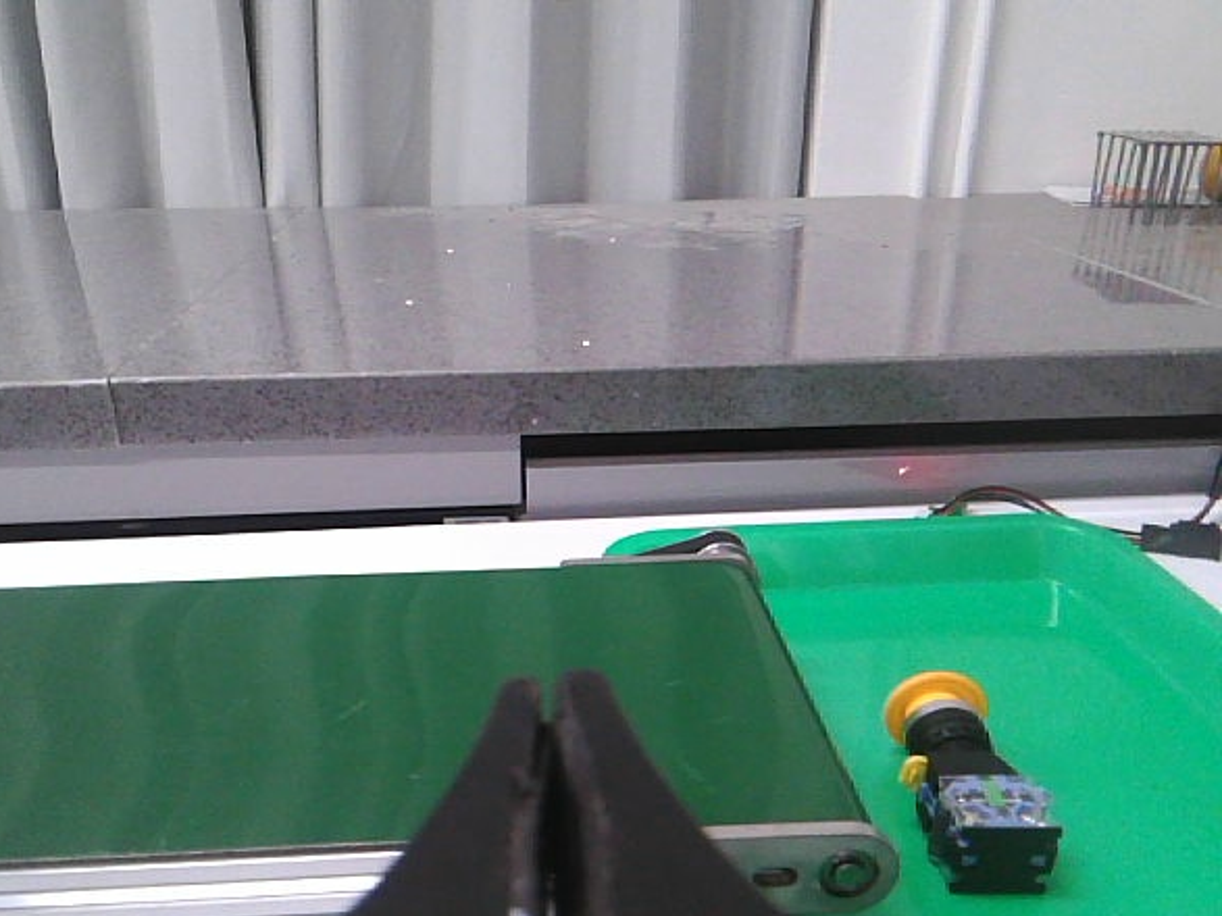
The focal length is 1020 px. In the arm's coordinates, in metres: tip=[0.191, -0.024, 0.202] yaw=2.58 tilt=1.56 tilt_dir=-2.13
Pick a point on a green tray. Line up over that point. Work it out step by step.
Green tray: pixel (1093, 654)
Going straight down, the gripper lands: below the picture
Gap right in the picture ≈ 0.232 m
Gap up in the picture ≈ 0.313 m
Picture right, in the arm's axes = (cos(yaw), sin(yaw)) = (cos(2.58), sin(2.58)) = (-0.846, 0.533)
Picture up, in the arm's axes = (-sin(yaw), cos(yaw)) = (-0.533, -0.846)
Move = gap right * picture right + gap up * picture up = 0.232 * (-0.846, 0.533) + 0.313 * (-0.533, -0.846) = (-0.363, -0.141) m
Target = tip + move = (0.191, -0.024) + (-0.363, -0.141) = (-0.172, -0.165) m
Distance to move = sqrt((-0.363)^2 + (-0.141)^2) = 0.389 m
Lined up before moving (within 0.02 m)? 0.389 >= 0.02, so no
